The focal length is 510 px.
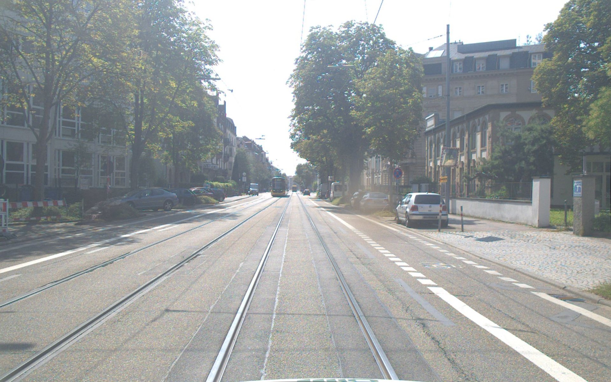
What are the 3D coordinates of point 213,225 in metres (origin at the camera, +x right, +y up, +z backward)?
(-3.84, -1.42, -20.26)

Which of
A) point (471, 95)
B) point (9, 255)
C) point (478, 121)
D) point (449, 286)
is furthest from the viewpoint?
point (471, 95)

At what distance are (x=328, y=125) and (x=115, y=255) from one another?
4044 cm

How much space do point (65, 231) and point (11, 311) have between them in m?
12.4

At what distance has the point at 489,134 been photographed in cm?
4147

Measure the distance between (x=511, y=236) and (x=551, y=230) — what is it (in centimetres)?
258

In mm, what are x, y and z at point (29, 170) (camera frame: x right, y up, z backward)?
(-19004, 1120, -34695)

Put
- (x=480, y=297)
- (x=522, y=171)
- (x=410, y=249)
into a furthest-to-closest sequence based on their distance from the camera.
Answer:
1. (x=522, y=171)
2. (x=410, y=249)
3. (x=480, y=297)

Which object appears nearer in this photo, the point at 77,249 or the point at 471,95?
the point at 77,249

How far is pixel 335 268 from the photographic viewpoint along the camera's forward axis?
984 centimetres

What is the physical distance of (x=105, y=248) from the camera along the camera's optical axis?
41.4 feet

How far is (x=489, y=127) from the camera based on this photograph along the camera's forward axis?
41.5 meters

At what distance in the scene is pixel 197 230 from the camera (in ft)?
59.1

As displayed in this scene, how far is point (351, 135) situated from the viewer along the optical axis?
47881 millimetres

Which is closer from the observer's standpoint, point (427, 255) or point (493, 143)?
point (427, 255)

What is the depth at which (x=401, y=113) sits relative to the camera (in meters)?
28.6

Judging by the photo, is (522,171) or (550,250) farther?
(522,171)

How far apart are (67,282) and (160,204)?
2567cm

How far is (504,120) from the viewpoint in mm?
40765

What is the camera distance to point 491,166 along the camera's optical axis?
34.6 m

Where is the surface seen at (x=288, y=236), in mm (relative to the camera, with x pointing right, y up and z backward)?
(-682, -1461, -16161)

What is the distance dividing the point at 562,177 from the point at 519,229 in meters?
20.9

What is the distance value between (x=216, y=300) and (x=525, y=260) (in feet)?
27.1
